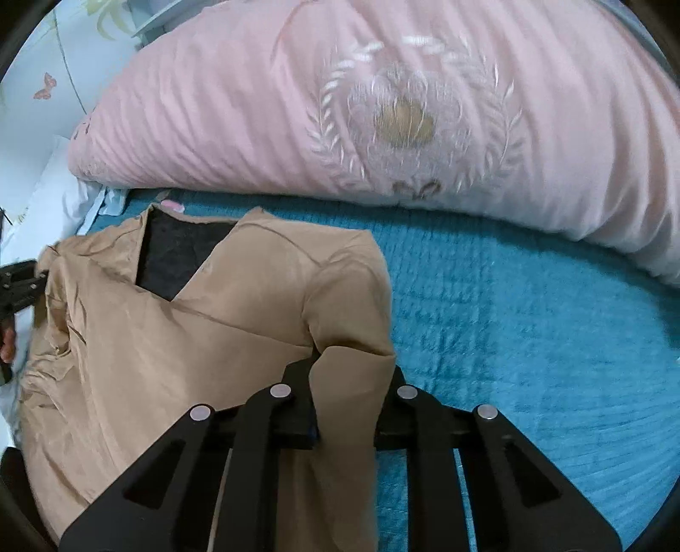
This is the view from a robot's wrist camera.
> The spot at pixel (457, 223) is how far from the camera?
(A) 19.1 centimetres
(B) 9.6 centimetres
A
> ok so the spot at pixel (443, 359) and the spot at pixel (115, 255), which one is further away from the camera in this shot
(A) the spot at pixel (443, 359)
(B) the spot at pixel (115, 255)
B
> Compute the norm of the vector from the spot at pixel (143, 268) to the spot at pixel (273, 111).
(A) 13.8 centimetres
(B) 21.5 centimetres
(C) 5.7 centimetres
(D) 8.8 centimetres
B
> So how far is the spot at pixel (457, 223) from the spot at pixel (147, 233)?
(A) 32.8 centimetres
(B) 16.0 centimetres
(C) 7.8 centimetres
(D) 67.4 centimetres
A
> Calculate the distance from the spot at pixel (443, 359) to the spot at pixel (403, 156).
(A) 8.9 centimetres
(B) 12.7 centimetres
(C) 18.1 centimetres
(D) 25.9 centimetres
B
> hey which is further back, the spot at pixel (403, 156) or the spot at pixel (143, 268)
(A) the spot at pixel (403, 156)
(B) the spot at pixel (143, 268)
B
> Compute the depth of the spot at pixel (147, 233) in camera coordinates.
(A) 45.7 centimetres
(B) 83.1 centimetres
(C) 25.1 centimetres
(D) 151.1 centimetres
C
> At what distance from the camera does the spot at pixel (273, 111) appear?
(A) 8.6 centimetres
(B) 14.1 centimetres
B
